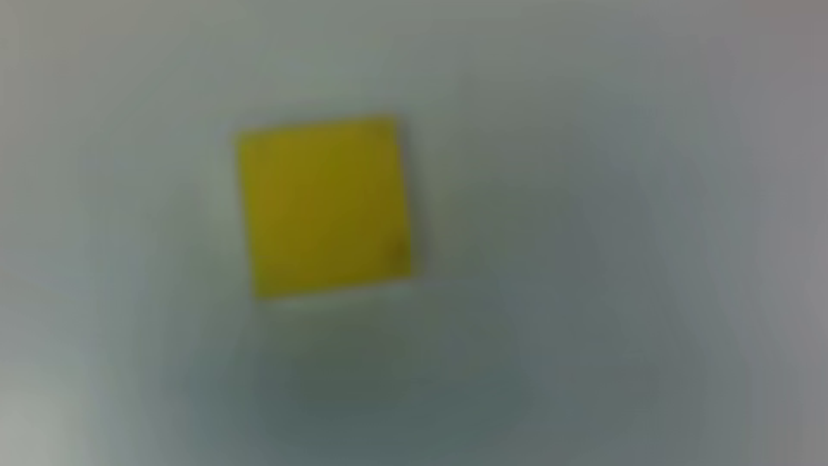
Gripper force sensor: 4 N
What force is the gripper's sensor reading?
4 N
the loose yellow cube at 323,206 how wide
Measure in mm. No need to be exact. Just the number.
42
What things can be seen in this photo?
A yellow square object on a plain greyish surface
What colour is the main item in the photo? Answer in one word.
Yellow
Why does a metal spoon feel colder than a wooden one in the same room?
Metal conducts heat away from your hand faster than wood does.
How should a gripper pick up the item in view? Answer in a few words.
Gently, by two opposite sides
